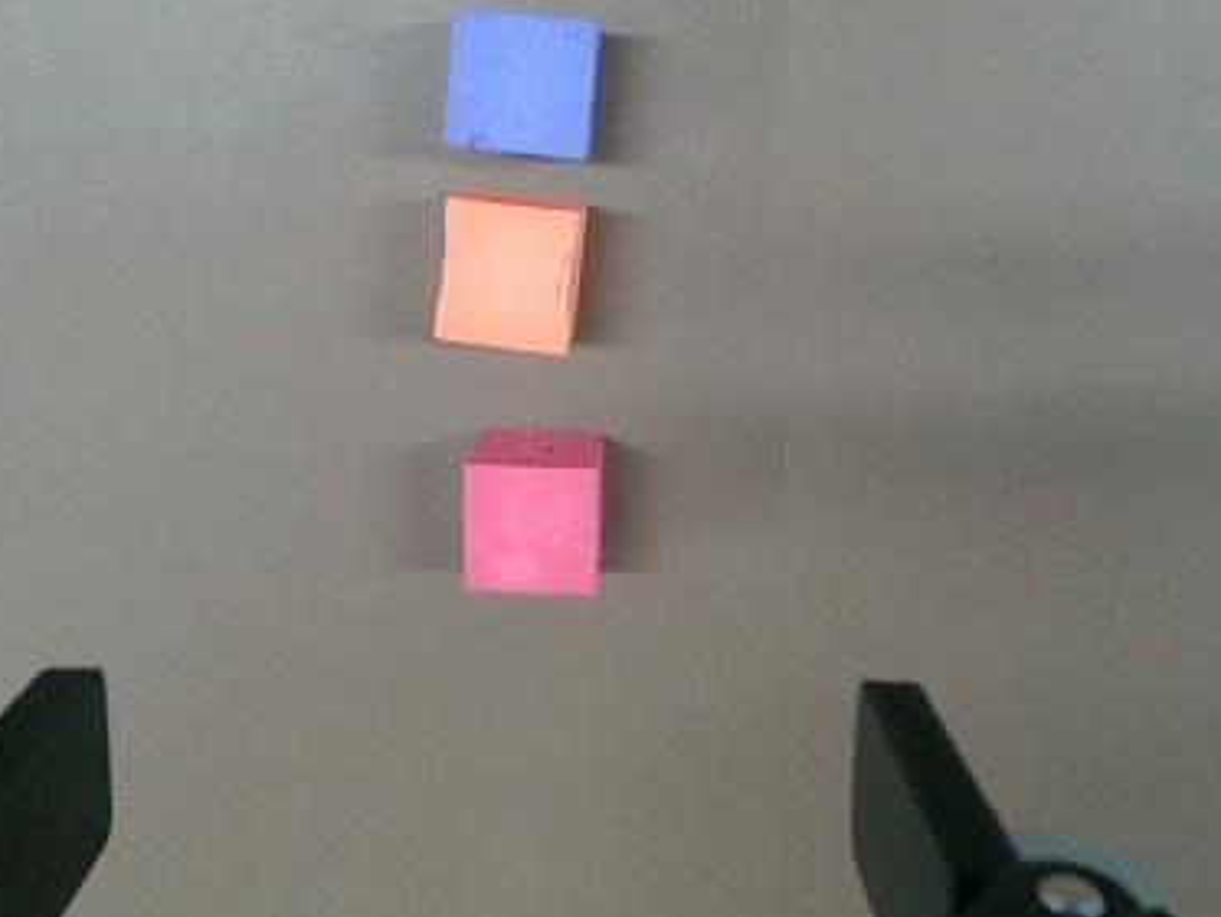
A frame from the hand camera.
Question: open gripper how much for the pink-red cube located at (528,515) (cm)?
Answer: 6.3 cm

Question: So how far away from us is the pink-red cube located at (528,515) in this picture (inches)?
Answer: 22.2 in

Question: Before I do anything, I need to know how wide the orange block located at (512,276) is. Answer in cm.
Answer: 6.2 cm

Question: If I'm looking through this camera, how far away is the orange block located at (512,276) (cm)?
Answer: 54.9 cm

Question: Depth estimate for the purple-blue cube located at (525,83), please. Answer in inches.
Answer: 21.3 in

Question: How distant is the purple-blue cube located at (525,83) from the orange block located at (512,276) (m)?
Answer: 0.083 m

